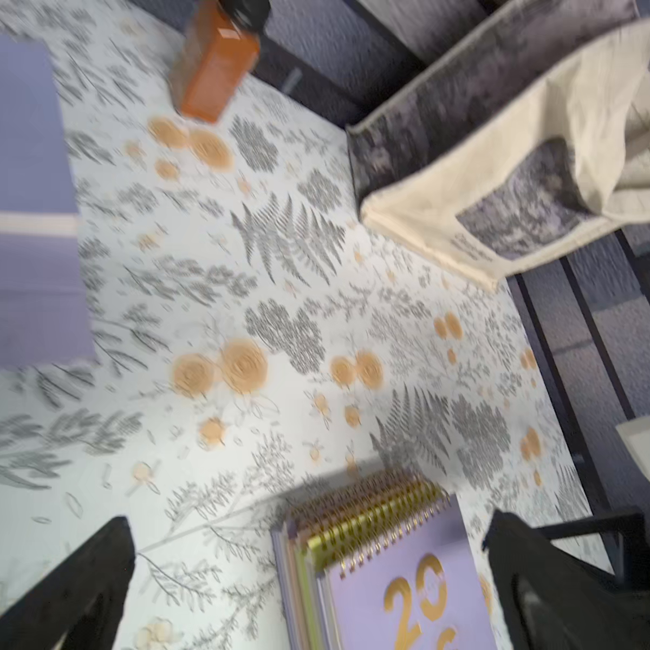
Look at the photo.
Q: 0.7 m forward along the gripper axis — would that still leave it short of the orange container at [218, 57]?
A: no
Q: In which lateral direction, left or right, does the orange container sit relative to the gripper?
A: left
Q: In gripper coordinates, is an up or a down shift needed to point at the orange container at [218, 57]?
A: up
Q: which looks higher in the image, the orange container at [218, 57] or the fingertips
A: the orange container at [218, 57]
